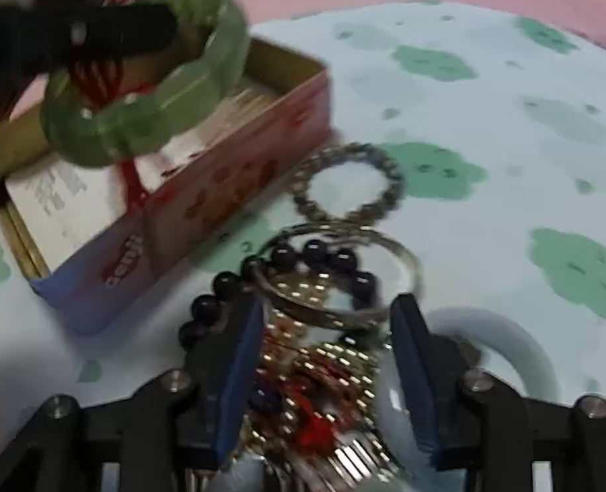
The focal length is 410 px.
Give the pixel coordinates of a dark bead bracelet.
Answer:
[314, 255]

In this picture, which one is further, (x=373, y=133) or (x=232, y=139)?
(x=373, y=133)

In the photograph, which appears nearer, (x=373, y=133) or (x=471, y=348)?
(x=471, y=348)

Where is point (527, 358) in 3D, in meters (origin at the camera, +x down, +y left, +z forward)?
(0.046, -0.086, 0.135)

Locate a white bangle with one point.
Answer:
[518, 340]

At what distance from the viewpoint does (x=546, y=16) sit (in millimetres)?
662

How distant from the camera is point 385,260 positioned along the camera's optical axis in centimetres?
18.2

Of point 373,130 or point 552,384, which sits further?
point 373,130

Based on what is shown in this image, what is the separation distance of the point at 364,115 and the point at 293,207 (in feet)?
0.29

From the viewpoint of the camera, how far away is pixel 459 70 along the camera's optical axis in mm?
264

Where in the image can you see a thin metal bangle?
(399, 274)

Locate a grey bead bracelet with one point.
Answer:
(353, 176)

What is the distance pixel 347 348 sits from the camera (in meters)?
0.15

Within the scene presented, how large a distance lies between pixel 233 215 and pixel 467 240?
11.9 cm

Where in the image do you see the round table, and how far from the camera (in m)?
[597,215], 0.174 m

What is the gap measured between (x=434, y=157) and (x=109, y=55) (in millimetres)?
179

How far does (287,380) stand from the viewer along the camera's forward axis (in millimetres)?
138

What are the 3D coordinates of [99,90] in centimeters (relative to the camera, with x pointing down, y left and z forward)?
(-4.3, 6.0, 10.0)

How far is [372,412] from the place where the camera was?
0.13m

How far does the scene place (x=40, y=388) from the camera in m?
0.15

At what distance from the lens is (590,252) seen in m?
0.16

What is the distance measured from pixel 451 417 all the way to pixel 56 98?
122mm
